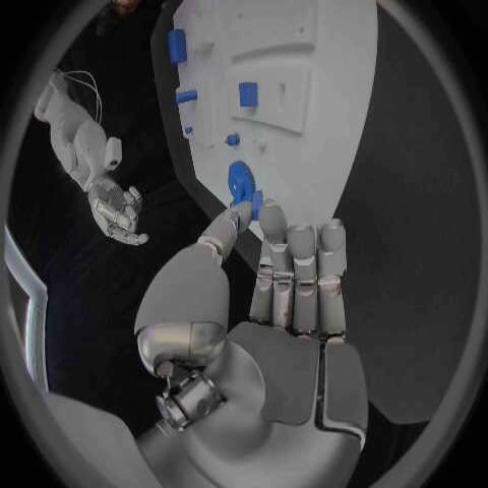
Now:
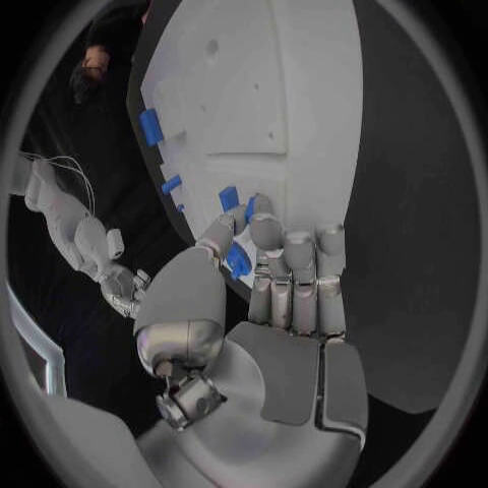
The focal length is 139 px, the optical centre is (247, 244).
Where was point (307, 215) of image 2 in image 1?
[330, 112]
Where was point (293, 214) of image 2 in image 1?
[315, 111]
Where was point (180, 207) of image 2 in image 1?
[188, 131]
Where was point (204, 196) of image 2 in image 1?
[218, 111]
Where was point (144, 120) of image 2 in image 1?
[171, 37]
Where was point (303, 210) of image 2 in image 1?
[326, 108]
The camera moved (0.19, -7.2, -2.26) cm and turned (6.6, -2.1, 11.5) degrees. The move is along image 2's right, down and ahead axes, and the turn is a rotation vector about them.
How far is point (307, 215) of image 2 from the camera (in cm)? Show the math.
Match in image 1: (330, 112)
Lens distortion: too large to triangulate
Depth by eye ~ 11.6 cm
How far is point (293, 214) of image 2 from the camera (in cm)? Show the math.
Match in image 1: (315, 111)
Lens distortion: too large to triangulate
Depth by eye ~ 12.6 cm
